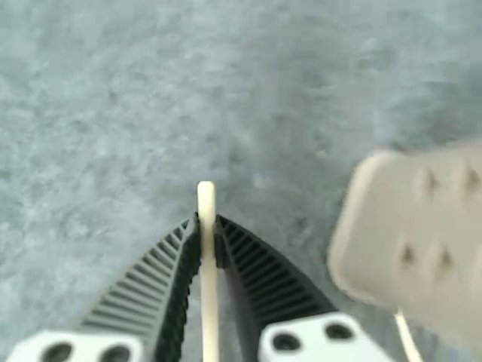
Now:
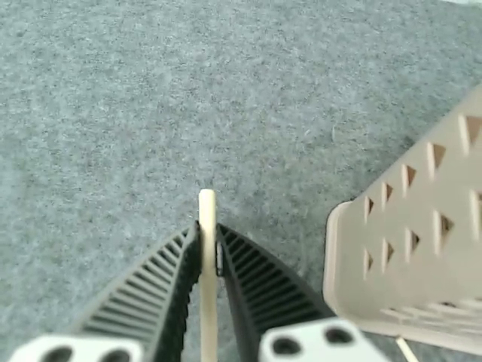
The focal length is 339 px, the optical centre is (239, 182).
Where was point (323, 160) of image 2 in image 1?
[369, 90]
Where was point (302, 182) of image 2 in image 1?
[335, 116]
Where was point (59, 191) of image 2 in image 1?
[12, 79]
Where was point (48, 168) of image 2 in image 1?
out of view
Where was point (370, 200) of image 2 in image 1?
[430, 176]
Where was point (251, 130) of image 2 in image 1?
[282, 29]
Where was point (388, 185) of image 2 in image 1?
[470, 170]
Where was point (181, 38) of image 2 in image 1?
out of view
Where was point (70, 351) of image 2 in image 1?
on the gripper
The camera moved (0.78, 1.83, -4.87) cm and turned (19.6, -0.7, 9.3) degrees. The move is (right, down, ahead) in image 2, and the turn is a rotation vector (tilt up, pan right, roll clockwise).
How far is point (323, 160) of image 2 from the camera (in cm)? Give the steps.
Same point in image 1: (369, 90)
Lens distortion: small
Without the rotation = (369, 90) rotated by (-19.6, 0.7, -9.3) degrees = (361, 188)
Shift in x = 361 - 323 = 38 px
Pixels from centre = 361 - 239 = 122 px
Depth = (focal length × move right - pixels from centre × move ahead) / shift = (339 × 0.78 - 122 × (-4.87)) / 38 = (264.42 - (-594.14)) / 38 = 858.56 / 38 = 22.6 cm
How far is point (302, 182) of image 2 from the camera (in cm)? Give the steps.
Same point in image 1: (335, 116)
Lens distortion: small
Without the rotation = (335, 116) rotated by (-19.6, 0.7, -9.3) degrees = (336, 218)
Shift in y = 218 - 182 = 36 px
Pixels from centre = 218 - 182 = 36 px
Depth = (focal length × move down - pixels from centre × move ahead) / shift = (339 × 1.83 - 36 × (-4.87)) / 36 = (620.37 - (-175.32)) / 36 = 795.69 / 36 = 22.1 cm
